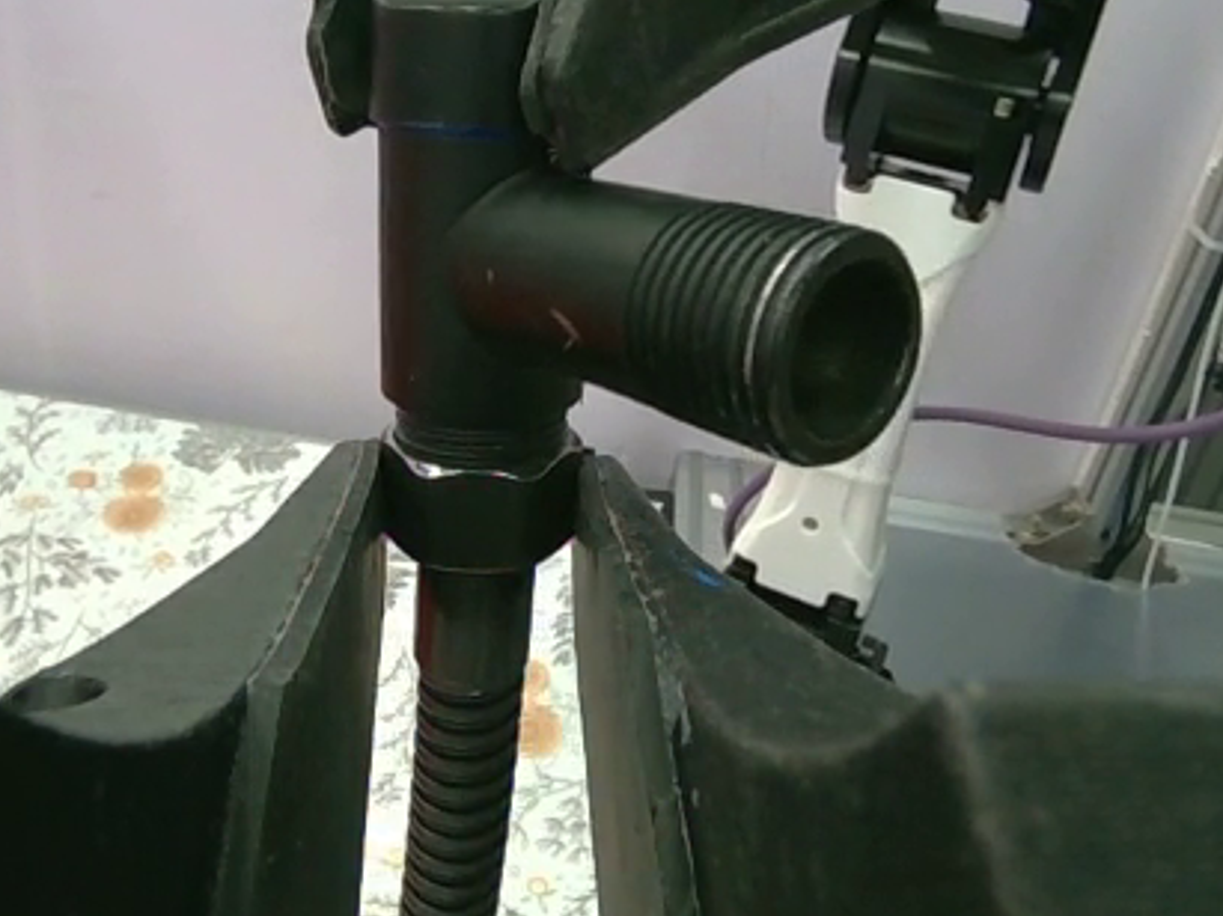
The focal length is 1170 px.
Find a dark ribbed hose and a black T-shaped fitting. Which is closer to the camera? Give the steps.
Dark ribbed hose: pixel (447, 860), depth ≈ 15.2 cm
Black T-shaped fitting: pixel (563, 263), depth ≈ 10.8 cm
Compare the depths: 10.8 < 15.2
Answer: black T-shaped fitting
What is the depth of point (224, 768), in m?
0.062
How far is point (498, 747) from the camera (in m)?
0.151
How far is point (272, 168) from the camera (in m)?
0.814
